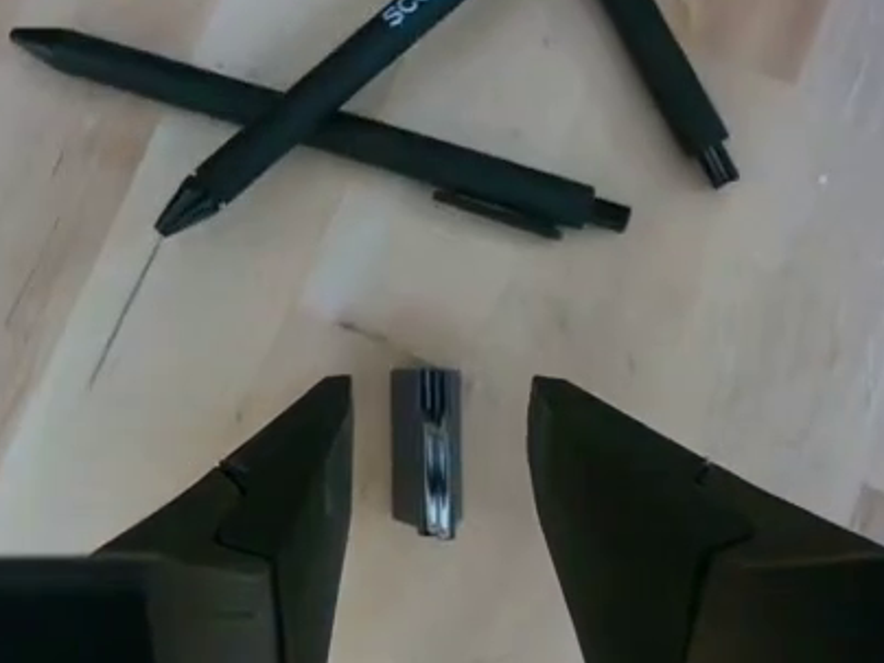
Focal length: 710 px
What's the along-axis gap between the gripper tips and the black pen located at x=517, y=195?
The black pen located at x=517, y=195: 0.056 metres.
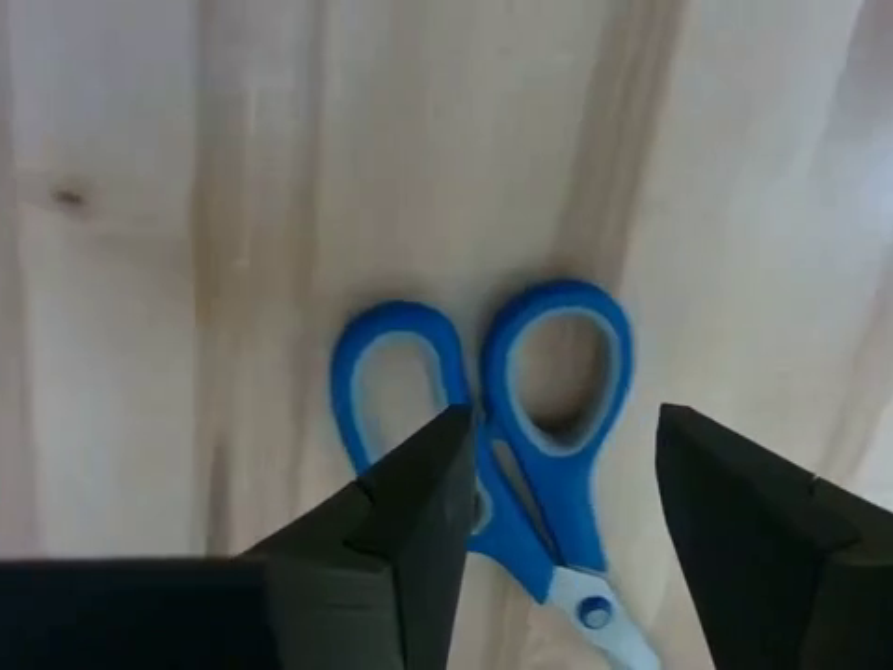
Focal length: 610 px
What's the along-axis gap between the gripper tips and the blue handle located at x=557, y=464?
The blue handle located at x=557, y=464: 0.037 metres.
